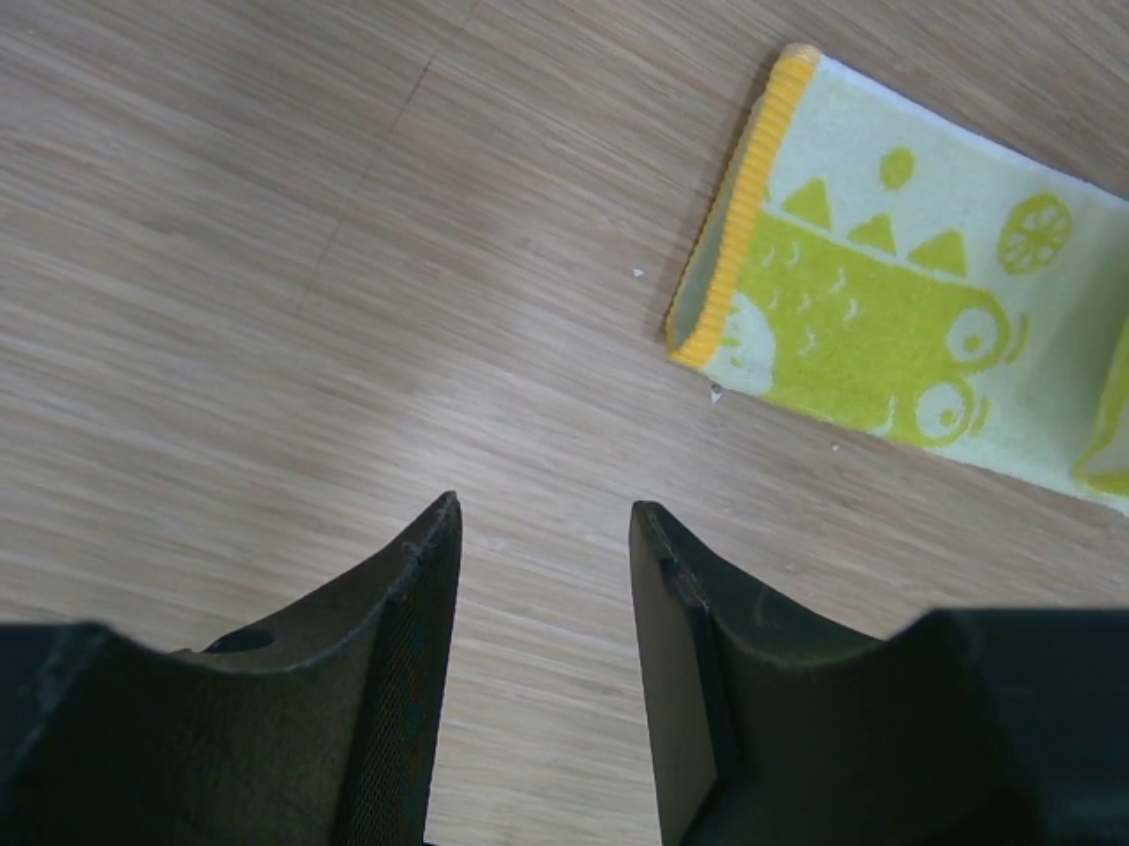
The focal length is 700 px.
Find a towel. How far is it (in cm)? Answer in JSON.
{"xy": [900, 281], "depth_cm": 29.0}
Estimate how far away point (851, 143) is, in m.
0.267
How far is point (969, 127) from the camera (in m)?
0.278
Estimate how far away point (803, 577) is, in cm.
33.5
